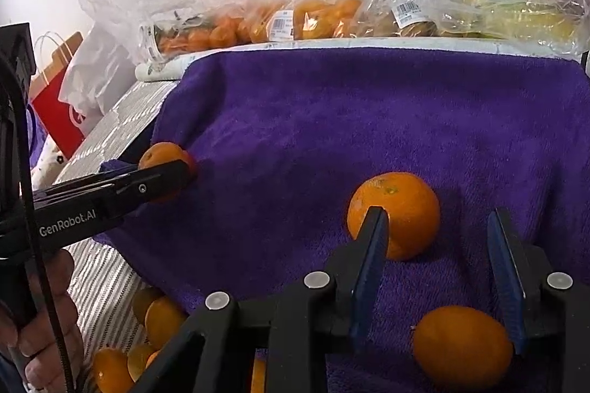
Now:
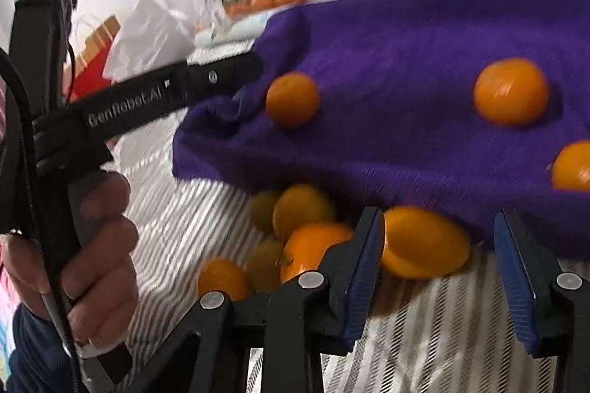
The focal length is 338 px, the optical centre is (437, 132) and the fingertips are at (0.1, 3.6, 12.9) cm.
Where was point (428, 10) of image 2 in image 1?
[341, 74]
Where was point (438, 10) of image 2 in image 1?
[353, 73]
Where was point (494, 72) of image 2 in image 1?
[367, 191]
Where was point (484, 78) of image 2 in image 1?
[357, 197]
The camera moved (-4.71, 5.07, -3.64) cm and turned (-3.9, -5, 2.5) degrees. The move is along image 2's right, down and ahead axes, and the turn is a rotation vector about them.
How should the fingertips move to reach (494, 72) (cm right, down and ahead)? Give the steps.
Same point in image 1: (367, 191)
Lens distortion: small
Corrected for the turn = (367, 191) rotated by (3.9, 5, -2.5) degrees = (400, 169)
Disparity in y = 169 − 72 = 97 px
Pixels from centre = 169 − 132 = 37 px
Depth = (focal length × move down − pixels from centre × move ahead) / disparity = (338 × 5.07 − 37 × (-3.64)) / 97 = (1713.66 − (-134.68)) / 97 = 1848.34 / 97 = 19.1 cm
Right of the camera = (x − centre x) × depth / focal length = (494 − 437) × 19.1 / 338 = 3.2 cm
Down from the camera = (y − centre y) × depth / focal length = (72 − 132) × 19.1 / 338 = -3.4 cm
From the fingertips = (right, down, depth) − fingertips = (3.2, -3.4, 19.1) − (0.1, 3.6, 12.9) = (3.1, -7.0, 6.2) cm
Between the fingers? no
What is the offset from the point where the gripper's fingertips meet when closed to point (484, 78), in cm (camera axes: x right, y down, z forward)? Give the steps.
Same point in image 1: (357, 197)
Lens distortion: small
Corrected for the turn = (357, 197) rotated by (3.9, 5, -2.5) degrees = (391, 175)
Disparity in y = 175 − 78 = 97 px
Pixels from centre = 175 − 132 = 43 px
Depth = (focal length × move down − pixels from centre × move ahead) / disparity = (338 × 5.07 − 43 × (-3.64)) / 97 = (1713.66 − (-156.52)) / 97 = 1870.18 / 97 = 19.3 cm
Right of the camera = (x − centre x) × depth / focal length = (484 − 437) × 19.3 / 338 = 2.7 cm
Down from the camera = (y − centre y) × depth / focal length = (78 − 132) × 19.3 / 338 = -3.1 cm
From the fingertips = (right, down, depth) − fingertips = (2.7, -3.1, 19.3) − (0.1, 3.6, 12.9) = (2.6, -6.7, 6.4) cm
Between the fingers? no
